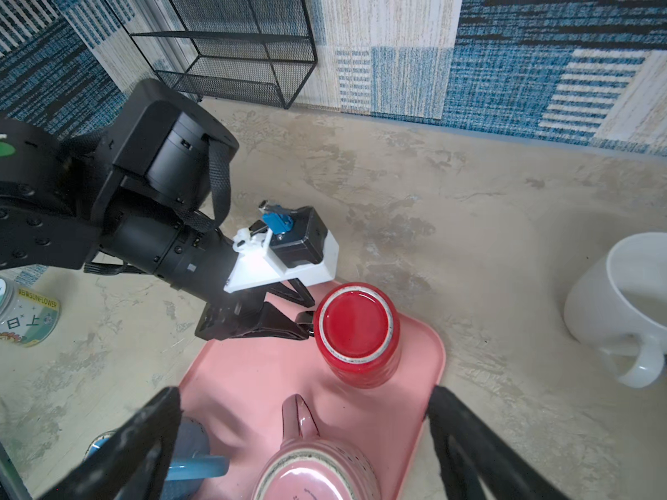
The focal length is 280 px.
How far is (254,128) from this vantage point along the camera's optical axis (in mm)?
595

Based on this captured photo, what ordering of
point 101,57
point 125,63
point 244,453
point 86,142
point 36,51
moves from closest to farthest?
1. point 86,142
2. point 244,453
3. point 36,51
4. point 101,57
5. point 125,63

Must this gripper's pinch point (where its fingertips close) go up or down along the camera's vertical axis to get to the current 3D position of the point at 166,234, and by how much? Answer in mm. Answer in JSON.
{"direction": "up", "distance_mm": 60}

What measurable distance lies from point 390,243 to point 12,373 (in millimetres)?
620

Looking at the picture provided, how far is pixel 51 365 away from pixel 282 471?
0.447 metres

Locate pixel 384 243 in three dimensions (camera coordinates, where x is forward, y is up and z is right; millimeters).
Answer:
(409, 8, 69)

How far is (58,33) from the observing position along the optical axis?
47.1cm

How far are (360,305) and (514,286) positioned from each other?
20.0 cm

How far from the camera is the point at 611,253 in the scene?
0.254 m

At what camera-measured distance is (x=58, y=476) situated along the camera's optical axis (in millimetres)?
321

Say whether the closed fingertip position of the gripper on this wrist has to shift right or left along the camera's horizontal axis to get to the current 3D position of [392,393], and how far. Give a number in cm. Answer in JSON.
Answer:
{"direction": "right", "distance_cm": 7.3}

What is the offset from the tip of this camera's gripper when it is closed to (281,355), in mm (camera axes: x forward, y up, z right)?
(257, -75, -56)

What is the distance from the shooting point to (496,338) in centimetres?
33.1

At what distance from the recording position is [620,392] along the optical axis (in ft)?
0.968

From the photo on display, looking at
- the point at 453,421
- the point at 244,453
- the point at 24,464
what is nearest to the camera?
the point at 453,421

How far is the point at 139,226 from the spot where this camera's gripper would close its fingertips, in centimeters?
17.3

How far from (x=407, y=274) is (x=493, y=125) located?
30.1 cm

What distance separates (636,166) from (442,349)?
0.352 m

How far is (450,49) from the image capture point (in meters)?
0.436

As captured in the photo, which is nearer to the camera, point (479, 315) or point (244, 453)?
point (244, 453)

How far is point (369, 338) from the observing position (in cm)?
26.3

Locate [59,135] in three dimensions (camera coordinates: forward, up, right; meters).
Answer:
(0.513, 0.217, -0.555)

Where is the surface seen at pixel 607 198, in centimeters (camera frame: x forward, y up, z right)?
(39.2, 6.1, 34.2)

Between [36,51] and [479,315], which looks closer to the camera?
[479,315]

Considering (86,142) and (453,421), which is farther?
(86,142)

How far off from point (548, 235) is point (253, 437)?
0.421 m

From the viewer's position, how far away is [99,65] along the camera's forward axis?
53.9 centimetres
